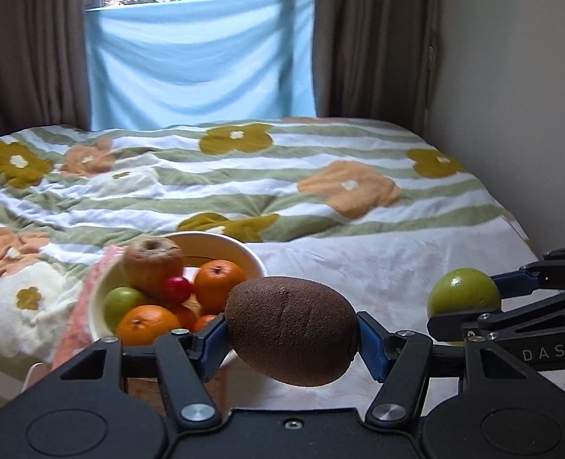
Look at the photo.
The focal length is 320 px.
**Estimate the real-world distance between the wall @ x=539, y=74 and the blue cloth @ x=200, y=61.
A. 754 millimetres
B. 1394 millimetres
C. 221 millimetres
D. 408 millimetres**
B

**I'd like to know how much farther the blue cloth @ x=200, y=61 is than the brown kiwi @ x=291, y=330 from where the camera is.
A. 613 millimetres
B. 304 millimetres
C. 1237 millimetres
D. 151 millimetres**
C

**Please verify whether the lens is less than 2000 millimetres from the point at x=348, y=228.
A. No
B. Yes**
B

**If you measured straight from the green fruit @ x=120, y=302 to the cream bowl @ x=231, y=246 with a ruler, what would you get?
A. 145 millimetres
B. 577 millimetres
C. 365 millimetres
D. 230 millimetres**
A

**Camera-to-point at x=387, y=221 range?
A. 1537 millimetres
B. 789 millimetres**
B

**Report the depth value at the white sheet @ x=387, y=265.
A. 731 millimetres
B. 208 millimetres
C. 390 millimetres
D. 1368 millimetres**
C

